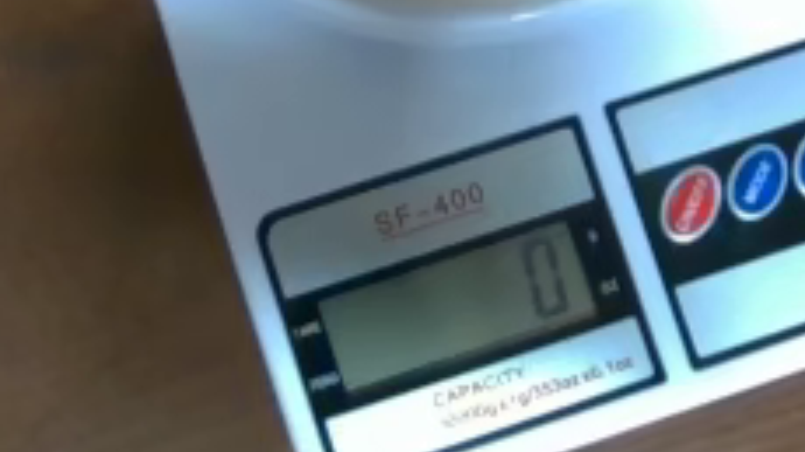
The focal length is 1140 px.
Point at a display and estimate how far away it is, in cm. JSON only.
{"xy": [505, 292], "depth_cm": 22.4}
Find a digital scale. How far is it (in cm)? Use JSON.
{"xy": [596, 208], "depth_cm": 22.5}
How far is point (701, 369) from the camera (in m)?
0.223
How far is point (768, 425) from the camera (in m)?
0.235
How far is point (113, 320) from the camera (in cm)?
23.8
